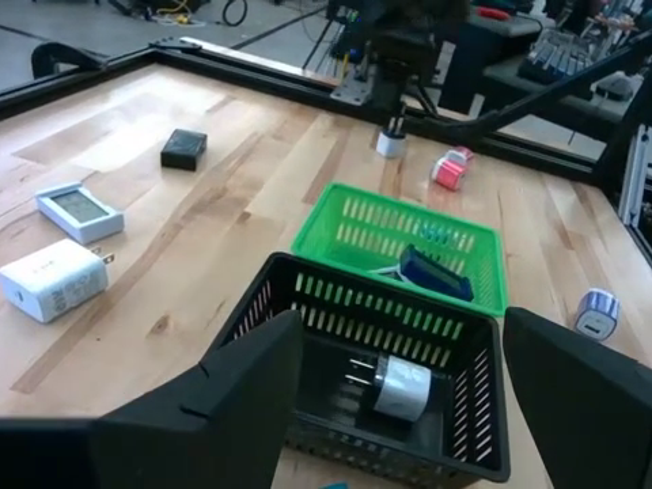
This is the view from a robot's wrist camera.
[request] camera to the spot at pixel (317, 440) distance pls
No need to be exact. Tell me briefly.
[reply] Approximately 221 millimeters.
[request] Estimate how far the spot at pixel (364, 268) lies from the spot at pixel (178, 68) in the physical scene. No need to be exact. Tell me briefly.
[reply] Somewhere around 506 millimeters.
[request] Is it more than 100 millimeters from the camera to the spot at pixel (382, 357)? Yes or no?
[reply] yes
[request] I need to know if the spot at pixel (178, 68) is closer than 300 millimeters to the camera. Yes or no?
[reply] no
